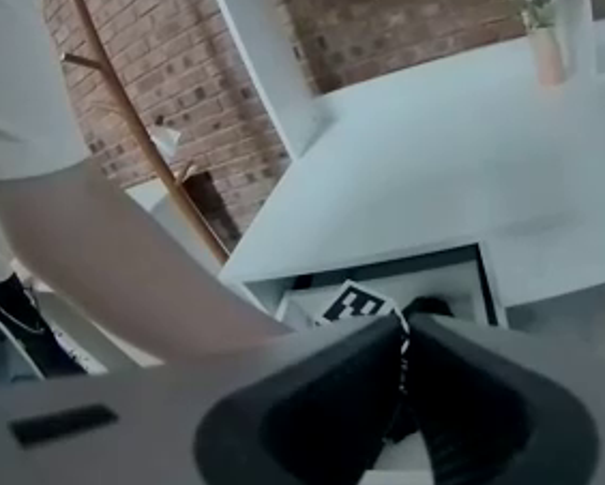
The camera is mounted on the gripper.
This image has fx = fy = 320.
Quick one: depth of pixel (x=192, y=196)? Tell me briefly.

Maybe 1429 millimetres.

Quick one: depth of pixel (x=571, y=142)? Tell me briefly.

Maybe 373 millimetres.

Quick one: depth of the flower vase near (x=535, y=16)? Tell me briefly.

Maybe 415 millimetres.

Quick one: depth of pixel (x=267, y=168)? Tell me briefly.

Maybe 1211 millimetres.

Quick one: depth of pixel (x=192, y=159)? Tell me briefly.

Maybe 1291 millimetres.

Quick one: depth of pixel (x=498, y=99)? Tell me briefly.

Maybe 561 millimetres.

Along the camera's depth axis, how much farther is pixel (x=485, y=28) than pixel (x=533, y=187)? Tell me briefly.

Approximately 292 millimetres.

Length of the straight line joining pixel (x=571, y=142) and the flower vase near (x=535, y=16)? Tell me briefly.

Roughly 295 millimetres in a straight line.

